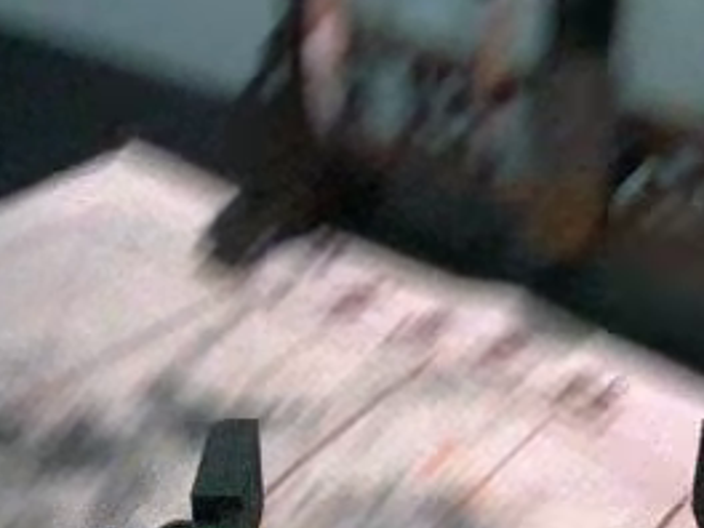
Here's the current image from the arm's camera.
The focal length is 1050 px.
For this image, determine the depth of the spot at 588,369. No need to be exact. About 15 inches
Camera-to-spot at 486,462 range? No need to be exact. About 13 inches
Compute the depth of the spot at 609,116 in camera coordinates. No need to be exact. About 13 inches
Give the depth of the spot at 606,49 relative to the camera. No need to be exact. About 12 inches
What's the z-distance of the spot at 545,377 from the camera? No need to be exact. About 15 inches
